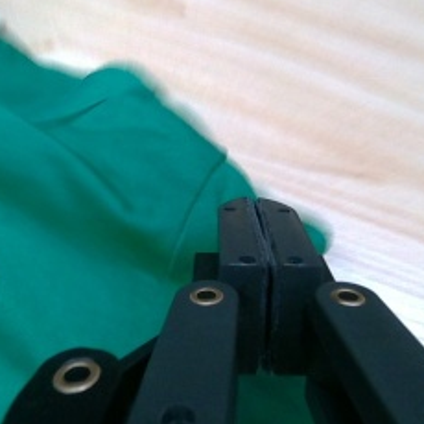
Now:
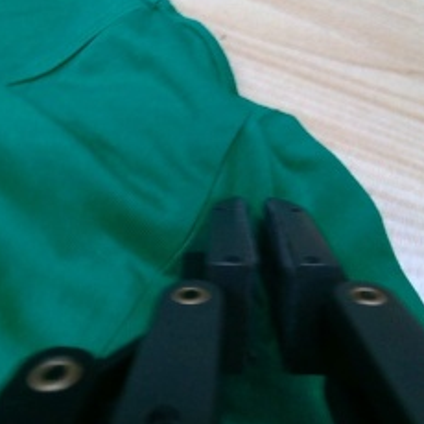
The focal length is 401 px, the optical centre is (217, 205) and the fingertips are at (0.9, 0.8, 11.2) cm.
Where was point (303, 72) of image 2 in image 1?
[266, 179]
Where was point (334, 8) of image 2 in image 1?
[294, 118]
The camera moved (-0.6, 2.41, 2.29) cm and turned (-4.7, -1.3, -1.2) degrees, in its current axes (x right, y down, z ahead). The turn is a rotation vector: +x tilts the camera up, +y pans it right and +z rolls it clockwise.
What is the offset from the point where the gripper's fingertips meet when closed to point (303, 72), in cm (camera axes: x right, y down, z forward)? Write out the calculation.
In image 1: (266, 179)
Lens distortion: small
Without the rotation = (266, 179) rotated by (4.7, 1.3, 1.2) degrees = (277, 147)
Disparity in y = 147 - 72 = 75 px
Pixels from centre = 147 - 205 = -58 px
Depth = (focal length × move down - pixels from centre × move ahead) / disparity = (401 × 2.41 - (-58) × 2.29) / 75 = (966.41 - (-132.82)) / 75 = 1099.23 / 75 = 14.7 cm
Right of the camera = (x - centre x) × depth / focal length = (303 - 217) × 14.7 / 401 = 3.2 cm
Down from the camera = (y - centre y) × depth / focal length = (72 - 205) × 14.7 / 401 = -4.9 cm
Offset = (right, down, depth) - fingertips = (3.2, -4.9, 14.7) - (0.9, 0.8, 11.2) = (2.3, -5.7, 3.5) cm
Between the fingers? no
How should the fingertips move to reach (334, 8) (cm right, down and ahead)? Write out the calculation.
In image 1: (294, 118)
Lens distortion: small
Without the rotation = (294, 118) rotated by (4.7, 1.3, 1.2) degrees = (307, 84)
Disparity in y = 84 - 8 = 76 px
Pixels from centre = 84 - 205 = -121 px
Depth = (focal length × move down - pixels from centre × move ahead) / disparity = (401 × 2.41 - (-121) × 2.29) / 76 = (966.41 - (-277.09)) / 76 = 1243.5 / 76 = 16.4 cm
Right of the camera = (x - centre x) × depth / focal length = (334 - 217) × 16.4 / 401 = 4.8 cm
Down from the camera = (y - centre y) × depth / focal length = (8 - 205) × 16.4 / 401 = -8.1 cm
Offset = (right, down, depth) - fingertips = (4.8, -8.1, 16.4) - (0.9, 0.8, 11.2) = (3.9, -8.9, 5.2) cm
Between the fingers? no
